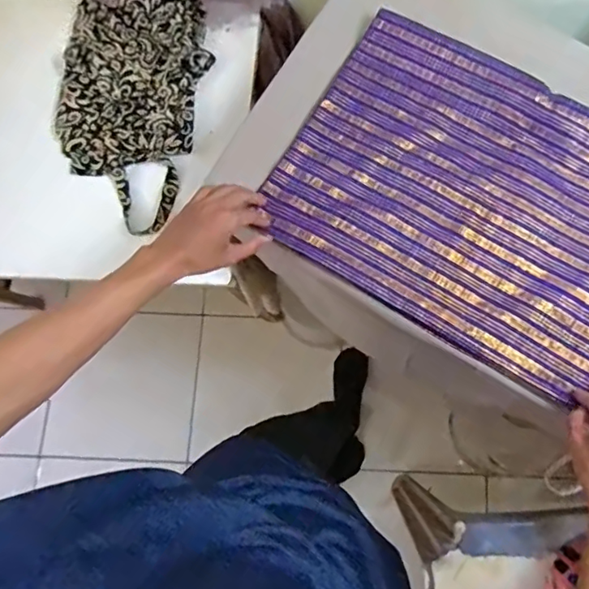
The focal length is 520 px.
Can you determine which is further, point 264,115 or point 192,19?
point 192,19

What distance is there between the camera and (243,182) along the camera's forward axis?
0.747 meters

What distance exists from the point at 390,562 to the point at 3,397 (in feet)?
1.504

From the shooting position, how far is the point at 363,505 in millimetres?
1411

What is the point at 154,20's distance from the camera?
34.73 inches

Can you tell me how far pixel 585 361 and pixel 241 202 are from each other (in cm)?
45.1

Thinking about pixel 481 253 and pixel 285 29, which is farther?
pixel 285 29

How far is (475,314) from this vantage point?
0.612 m

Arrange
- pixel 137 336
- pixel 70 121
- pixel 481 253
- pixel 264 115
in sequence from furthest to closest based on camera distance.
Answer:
pixel 137 336, pixel 70 121, pixel 264 115, pixel 481 253

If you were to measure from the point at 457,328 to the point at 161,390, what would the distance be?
1.109m

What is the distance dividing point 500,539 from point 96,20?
1153 millimetres

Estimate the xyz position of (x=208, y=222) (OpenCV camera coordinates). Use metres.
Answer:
(-0.092, -0.082, 0.599)

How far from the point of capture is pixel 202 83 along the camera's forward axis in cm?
86.2

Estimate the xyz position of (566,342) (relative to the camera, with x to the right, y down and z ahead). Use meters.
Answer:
(0.328, 0.057, 0.593)

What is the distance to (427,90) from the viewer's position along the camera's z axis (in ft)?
2.195

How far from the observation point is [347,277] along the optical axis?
64.0 centimetres

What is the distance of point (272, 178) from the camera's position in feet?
2.206

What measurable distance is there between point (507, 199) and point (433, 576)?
69.6 cm

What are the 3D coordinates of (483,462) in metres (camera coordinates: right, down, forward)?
(0.508, 0.442, 1.344)

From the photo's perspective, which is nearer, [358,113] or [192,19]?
[358,113]

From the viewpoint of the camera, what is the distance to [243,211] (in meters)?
0.621

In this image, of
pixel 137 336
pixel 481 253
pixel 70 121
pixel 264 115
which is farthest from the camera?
pixel 137 336

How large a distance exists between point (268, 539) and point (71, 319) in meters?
0.253
